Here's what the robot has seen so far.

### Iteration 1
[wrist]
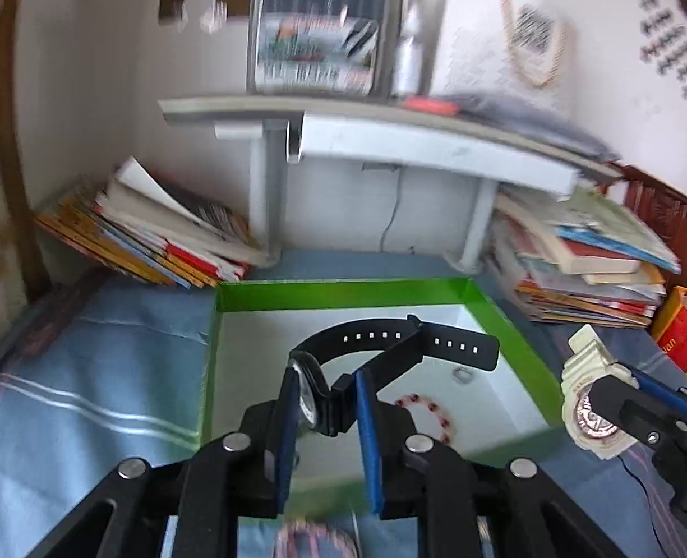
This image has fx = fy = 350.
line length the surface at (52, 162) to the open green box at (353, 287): 448 millimeters

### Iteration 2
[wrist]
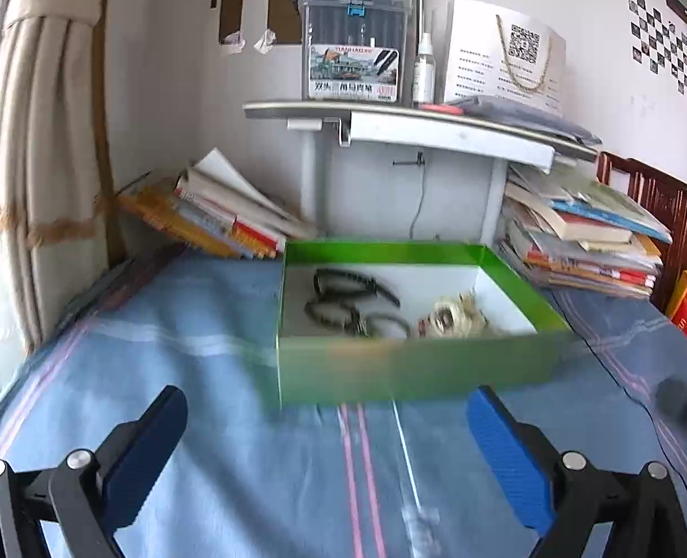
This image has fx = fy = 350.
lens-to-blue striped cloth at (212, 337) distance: 356 millimeters
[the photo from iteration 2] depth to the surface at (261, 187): 628 millimeters
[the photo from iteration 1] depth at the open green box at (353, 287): 345 millimeters
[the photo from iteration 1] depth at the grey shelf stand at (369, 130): 225 millimeters
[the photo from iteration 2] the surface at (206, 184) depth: 443 millimeters
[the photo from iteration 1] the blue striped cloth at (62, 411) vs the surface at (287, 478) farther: The blue striped cloth at (62, 411)
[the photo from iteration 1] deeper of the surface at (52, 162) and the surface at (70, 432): The surface at (52, 162)
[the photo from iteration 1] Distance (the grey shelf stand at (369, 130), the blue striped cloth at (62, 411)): 359 millimeters
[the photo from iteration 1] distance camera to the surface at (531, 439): 199 millimeters
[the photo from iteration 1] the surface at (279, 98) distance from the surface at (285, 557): 314 millimeters
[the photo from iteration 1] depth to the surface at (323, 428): 123 millimeters
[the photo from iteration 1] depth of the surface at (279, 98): 218 millimeters
